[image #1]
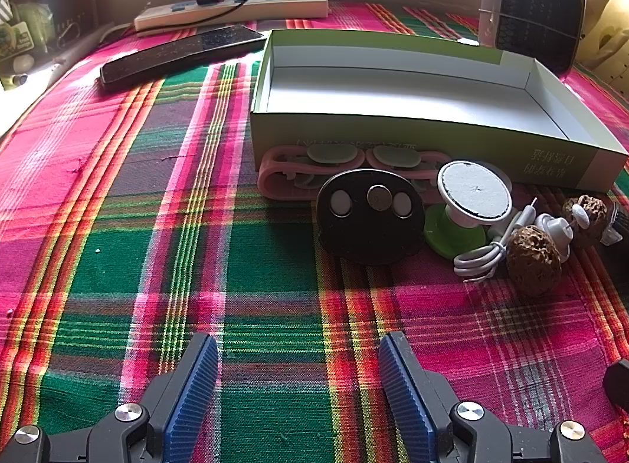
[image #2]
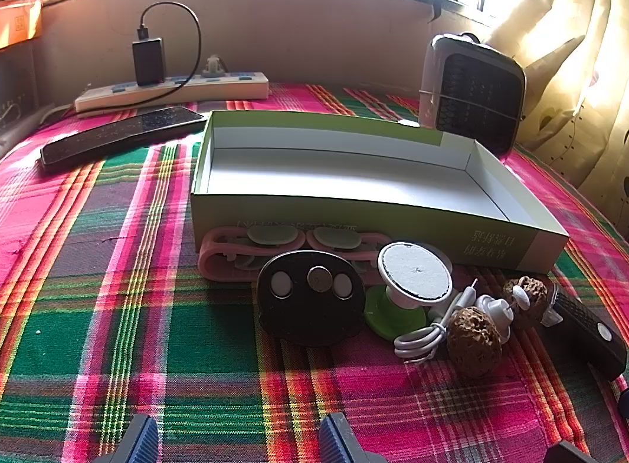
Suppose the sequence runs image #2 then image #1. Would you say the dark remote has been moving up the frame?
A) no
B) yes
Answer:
B)
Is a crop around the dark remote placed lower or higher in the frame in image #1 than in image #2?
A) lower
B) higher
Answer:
B)
